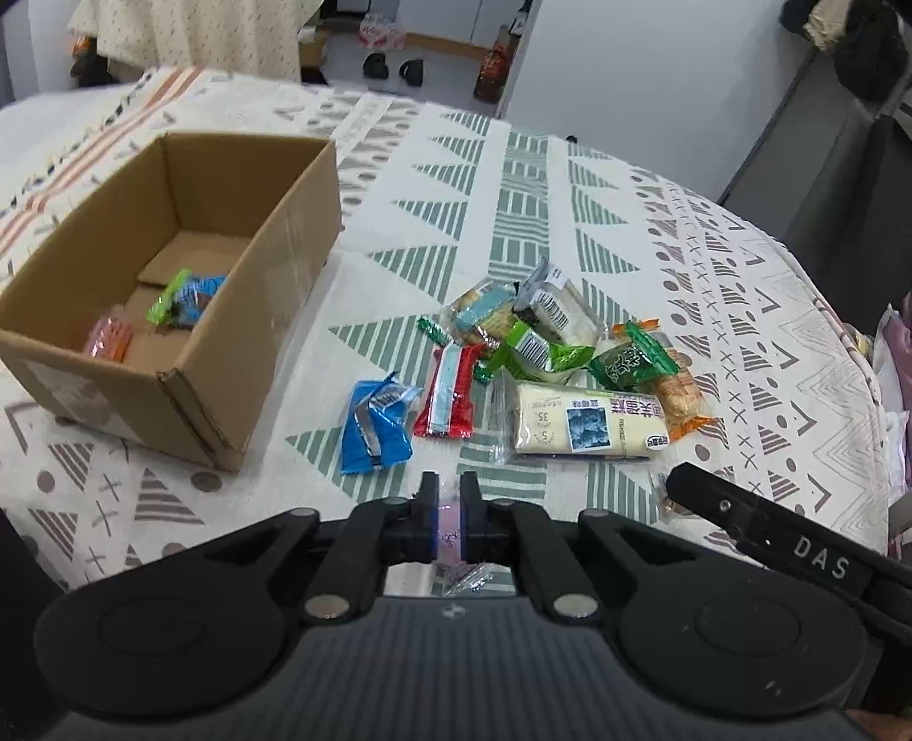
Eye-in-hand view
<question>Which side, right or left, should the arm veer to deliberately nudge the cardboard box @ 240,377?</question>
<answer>Left</answer>
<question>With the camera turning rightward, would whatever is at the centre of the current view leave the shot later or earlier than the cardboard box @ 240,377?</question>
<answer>Later</answer>
